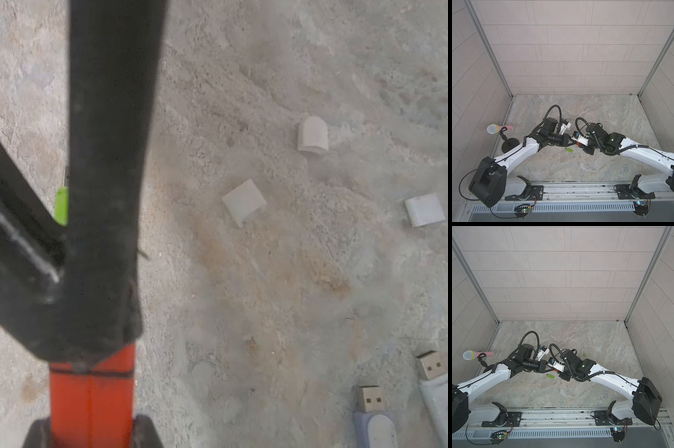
**Question:** Which lies at the greater depth: point 256,186 or the orange usb drive located at 90,396?
1. point 256,186
2. the orange usb drive located at 90,396
**Answer:** 1

**Question:** I'm checking: point 235,77 further than 170 mm from the camera?
1. No
2. Yes
**Answer:** 2

**Question:** How far back from the lens is point 234,57?
1. 282 mm
2. 406 mm
3. 196 mm
**Answer:** 1

**Question:** How far away from the viewer does point 10,411 sit?
1. 201 mm
2. 292 mm
3. 422 mm
4. 612 mm
**Answer:** 1

**Question:** Determine whether point 208,360 is positioned at a distance of less than 100 mm from the camera.
1. No
2. Yes
**Answer:** 1

